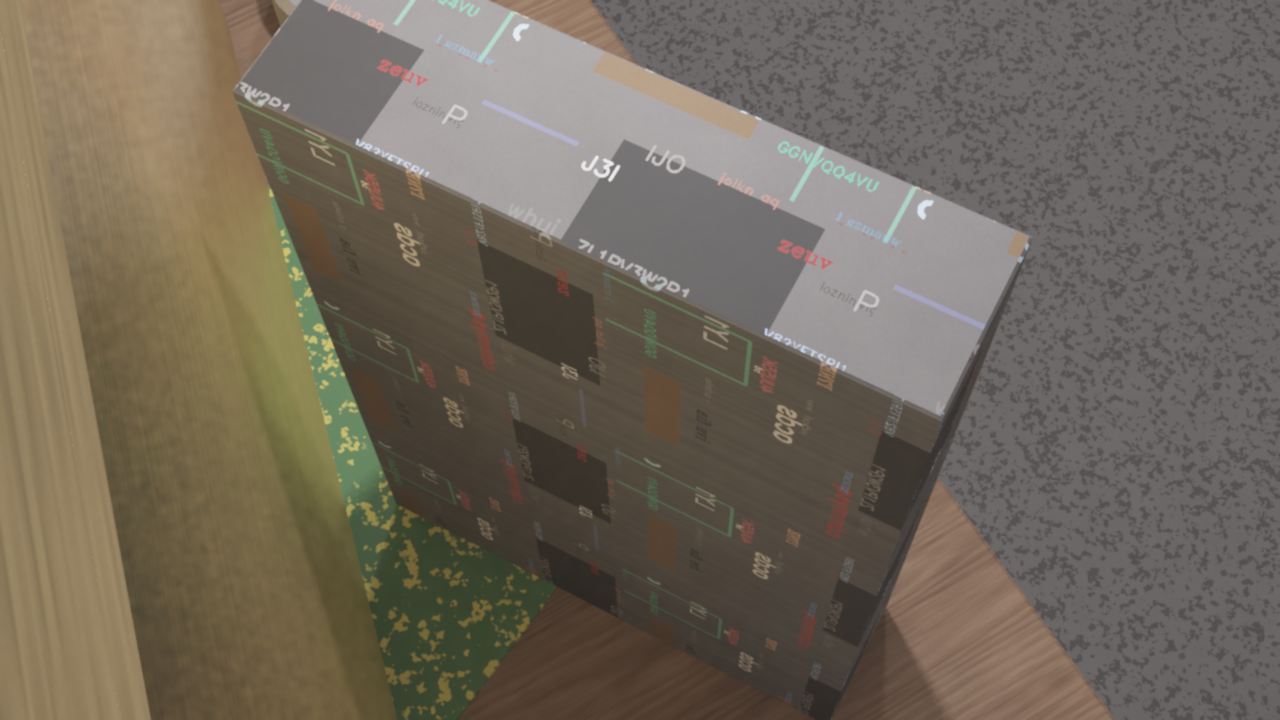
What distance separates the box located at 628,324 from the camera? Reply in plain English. Maybe 42.8 centimeters.
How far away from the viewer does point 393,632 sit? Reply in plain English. Somewhere near 67.0 centimeters.
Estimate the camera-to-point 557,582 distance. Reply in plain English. Maybe 67.0 centimeters.
